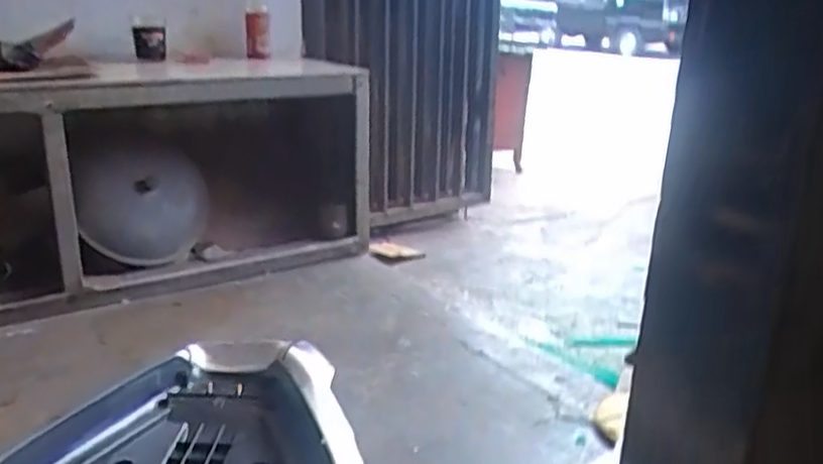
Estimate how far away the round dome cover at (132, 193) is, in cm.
132.2
